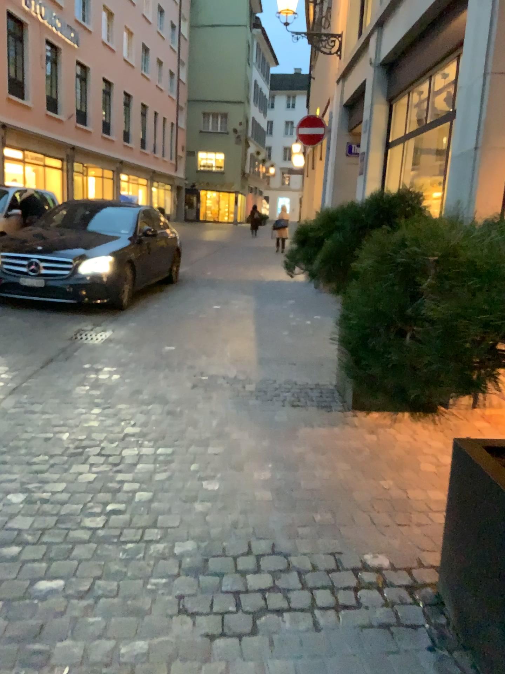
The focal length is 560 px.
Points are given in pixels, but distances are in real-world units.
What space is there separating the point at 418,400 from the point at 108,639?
119 cm

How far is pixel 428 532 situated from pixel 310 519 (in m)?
0.50

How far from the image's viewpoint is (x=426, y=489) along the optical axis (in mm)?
2727

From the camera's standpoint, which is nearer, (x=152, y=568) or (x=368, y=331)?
(x=368, y=331)

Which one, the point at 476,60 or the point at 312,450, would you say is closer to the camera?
the point at 312,450

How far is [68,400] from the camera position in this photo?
154 inches

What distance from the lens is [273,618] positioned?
1.86 m

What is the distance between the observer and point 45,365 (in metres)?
4.77

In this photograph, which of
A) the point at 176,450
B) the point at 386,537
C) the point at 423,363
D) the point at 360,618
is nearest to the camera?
the point at 423,363

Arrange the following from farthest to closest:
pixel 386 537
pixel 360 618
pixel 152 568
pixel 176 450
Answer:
pixel 176 450
pixel 386 537
pixel 152 568
pixel 360 618

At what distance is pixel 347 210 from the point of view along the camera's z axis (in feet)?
12.5

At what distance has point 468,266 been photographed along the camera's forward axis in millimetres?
1175

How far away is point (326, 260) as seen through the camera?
3.77 metres

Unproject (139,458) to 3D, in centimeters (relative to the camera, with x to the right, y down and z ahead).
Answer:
(-60, 69, 303)

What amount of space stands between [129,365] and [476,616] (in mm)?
3642

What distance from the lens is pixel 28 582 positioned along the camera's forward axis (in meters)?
2.00

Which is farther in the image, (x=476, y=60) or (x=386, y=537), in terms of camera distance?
(x=476, y=60)

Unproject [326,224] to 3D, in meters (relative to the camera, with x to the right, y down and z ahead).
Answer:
(0.51, -0.73, 3.87)

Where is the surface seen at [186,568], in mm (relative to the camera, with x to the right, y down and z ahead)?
(-241, 890, 2100)

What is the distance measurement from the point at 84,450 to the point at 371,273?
2.22m

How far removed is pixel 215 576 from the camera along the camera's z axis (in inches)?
81.1

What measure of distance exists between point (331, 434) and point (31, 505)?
1.73 metres

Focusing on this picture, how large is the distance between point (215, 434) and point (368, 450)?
35.4 inches
